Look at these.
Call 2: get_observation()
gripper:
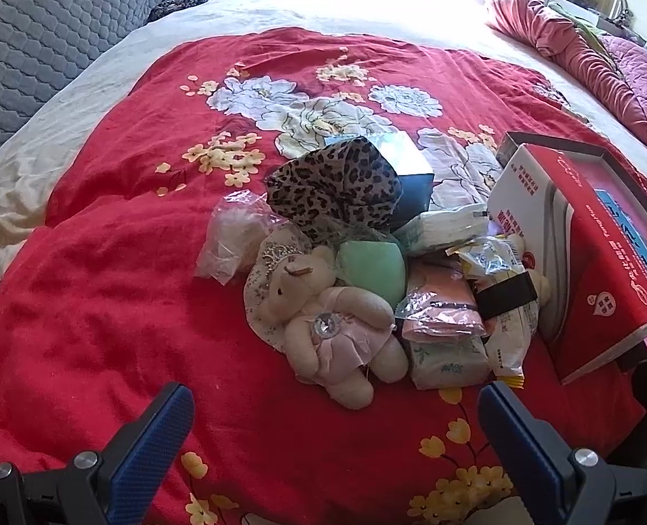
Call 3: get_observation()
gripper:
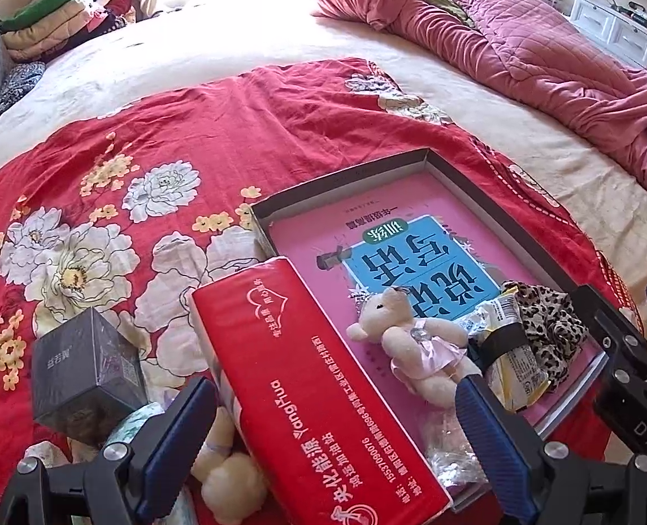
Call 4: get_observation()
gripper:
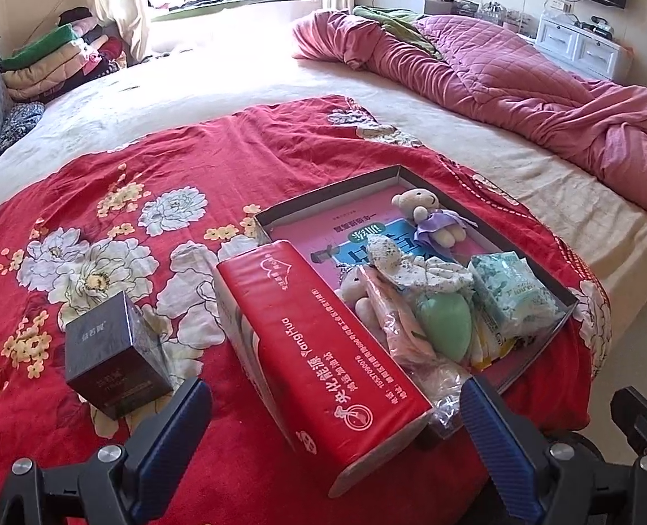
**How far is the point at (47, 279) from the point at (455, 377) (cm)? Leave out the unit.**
51

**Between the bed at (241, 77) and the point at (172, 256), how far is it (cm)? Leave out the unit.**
80

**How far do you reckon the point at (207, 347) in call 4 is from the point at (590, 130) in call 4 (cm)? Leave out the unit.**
83

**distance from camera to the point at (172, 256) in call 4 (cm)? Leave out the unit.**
38

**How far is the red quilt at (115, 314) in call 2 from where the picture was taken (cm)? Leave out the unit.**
23

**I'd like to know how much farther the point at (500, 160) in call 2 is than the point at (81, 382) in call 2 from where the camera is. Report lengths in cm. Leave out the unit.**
18

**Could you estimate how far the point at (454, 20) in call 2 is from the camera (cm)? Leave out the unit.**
90

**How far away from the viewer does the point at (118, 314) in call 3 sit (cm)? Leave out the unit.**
28

